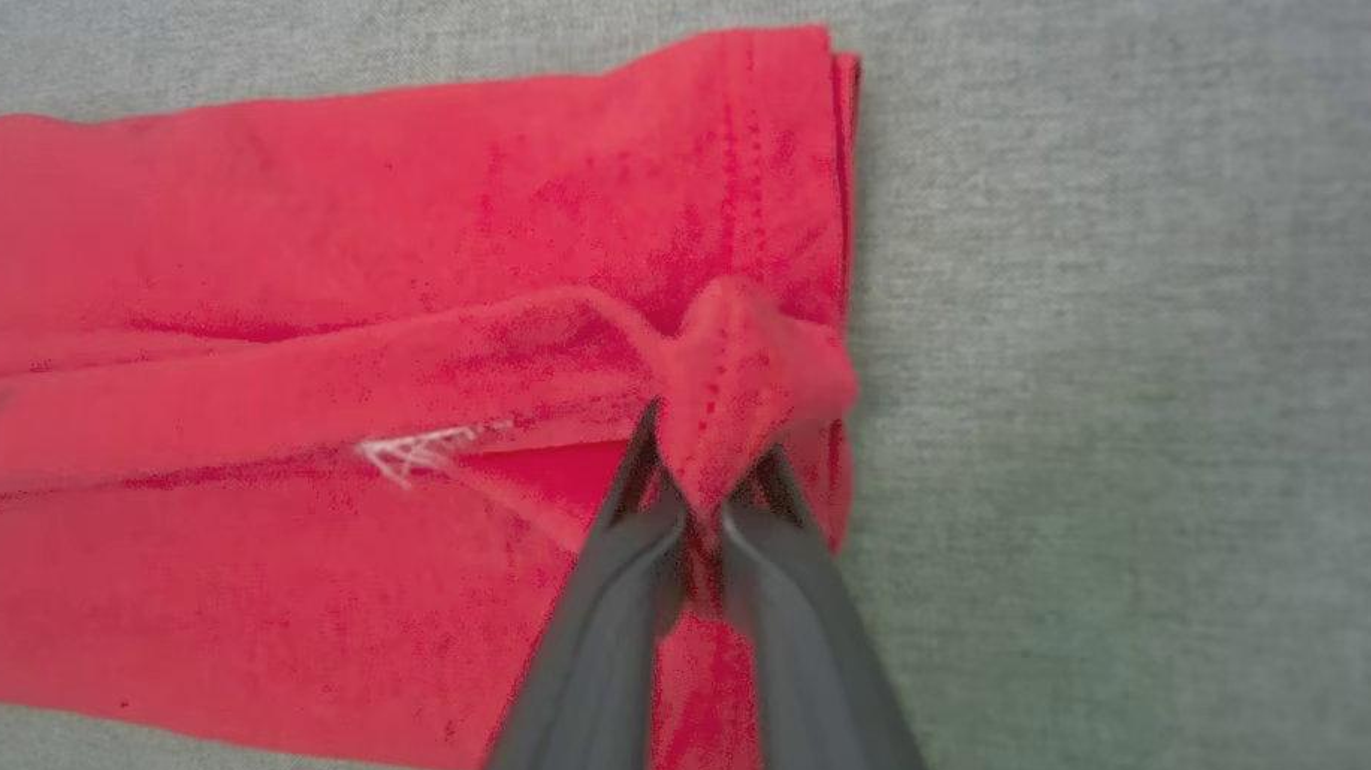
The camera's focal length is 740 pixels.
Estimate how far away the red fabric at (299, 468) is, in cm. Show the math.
True size ≈ 13.1 cm
Edge pixels: (299, 102), (299, 751)
Apparent size = 751 − 102 = 649 px
Depth = focal length × true size ÷ apparent size = 740 × 13.1 ÷ 649 = 14.9 cm
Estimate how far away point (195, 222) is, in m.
0.147
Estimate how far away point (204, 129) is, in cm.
15.1
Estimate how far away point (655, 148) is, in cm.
12.0
